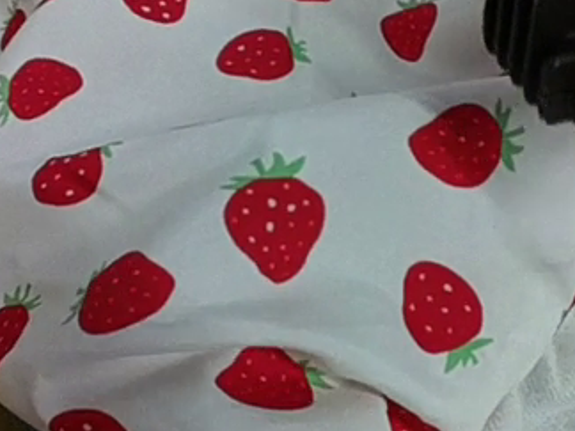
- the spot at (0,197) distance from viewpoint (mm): 150
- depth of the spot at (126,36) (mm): 178
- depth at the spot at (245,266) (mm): 118
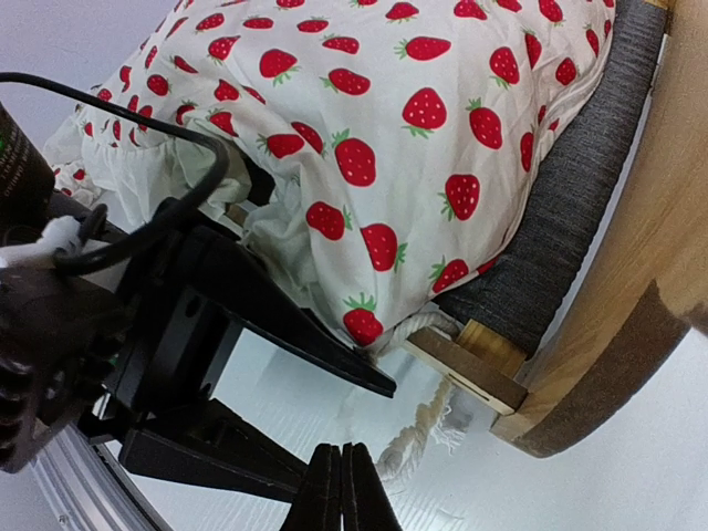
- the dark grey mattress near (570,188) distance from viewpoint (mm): 166
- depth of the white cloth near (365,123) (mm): 127
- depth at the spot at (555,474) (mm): 180
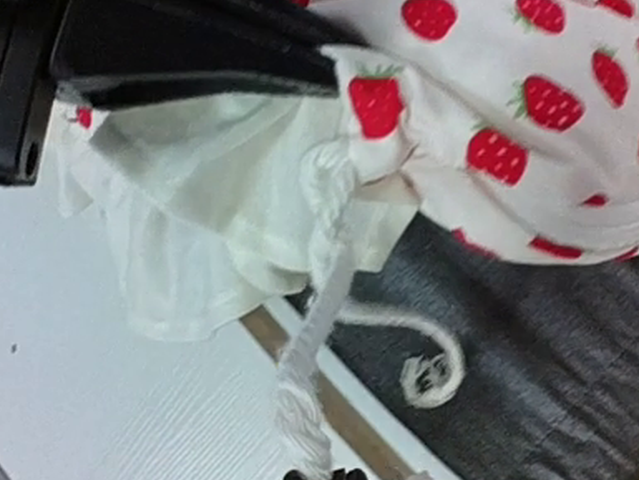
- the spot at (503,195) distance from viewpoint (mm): 136
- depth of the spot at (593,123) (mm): 135
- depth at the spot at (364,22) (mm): 154
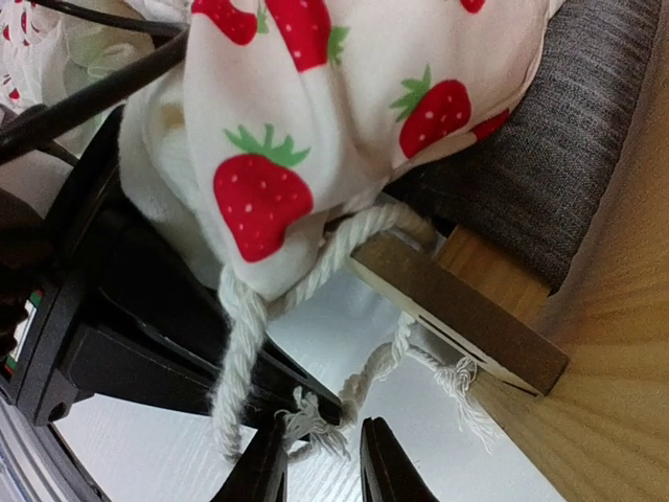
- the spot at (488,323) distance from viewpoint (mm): 64
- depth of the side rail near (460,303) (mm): 67
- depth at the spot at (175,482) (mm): 172
